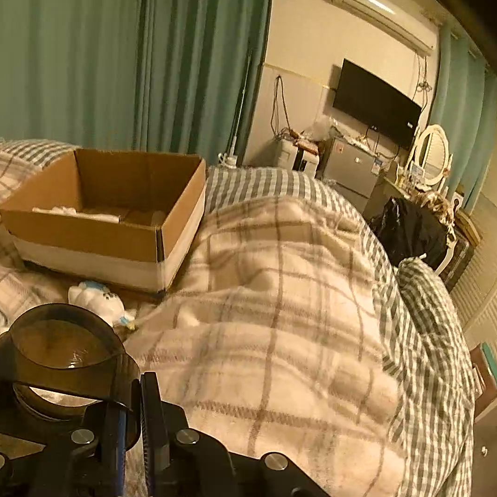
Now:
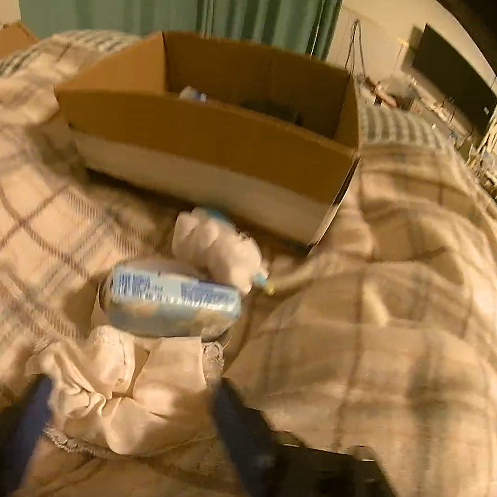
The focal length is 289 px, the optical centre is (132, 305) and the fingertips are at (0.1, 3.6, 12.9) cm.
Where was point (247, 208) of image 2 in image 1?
[115, 276]
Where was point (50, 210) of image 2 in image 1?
out of view
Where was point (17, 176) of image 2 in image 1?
out of view
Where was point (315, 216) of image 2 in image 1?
[152, 273]
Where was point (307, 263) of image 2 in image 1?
[159, 305]
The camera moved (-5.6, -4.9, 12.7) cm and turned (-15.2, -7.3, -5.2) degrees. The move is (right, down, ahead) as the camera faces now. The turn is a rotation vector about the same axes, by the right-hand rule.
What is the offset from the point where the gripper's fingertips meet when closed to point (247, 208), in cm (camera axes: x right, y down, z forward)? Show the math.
In image 1: (115, 276)
Lens distortion: too large to triangulate
Depth ≈ 18.5 cm
Right of the camera ≈ 8.1 cm
Down from the camera ≈ -6.9 cm
From the fingertips = (right, down, depth) − fingertips = (8.1, -6.9, 18.5) − (0.1, 3.6, 12.9) = (8.0, -10.5, 5.6) cm
Between the fingers? no
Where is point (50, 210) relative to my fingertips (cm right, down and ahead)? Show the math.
In image 1: out of view, so can't triangulate
Depth ≈ 20.0 cm
Right of the camera ≈ -6.1 cm
Down from the camera ≈ -7.0 cm
From the fingertips = (right, down, depth) − fingertips = (-6.1, -7.0, 20.0) − (0.1, 3.6, 12.9) = (-6.2, -10.6, 7.1) cm
Between the fingers? no
